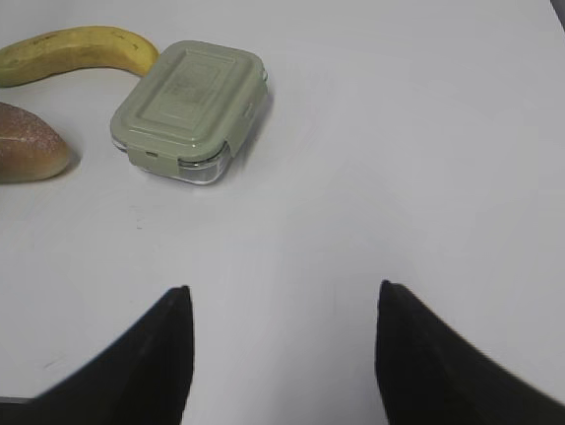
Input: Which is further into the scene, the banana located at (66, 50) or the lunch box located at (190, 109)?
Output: The banana
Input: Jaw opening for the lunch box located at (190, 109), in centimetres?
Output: About 11 centimetres
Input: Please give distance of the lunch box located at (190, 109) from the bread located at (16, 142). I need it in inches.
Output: About 6 inches
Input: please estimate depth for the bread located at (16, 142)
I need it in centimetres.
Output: About 40 centimetres
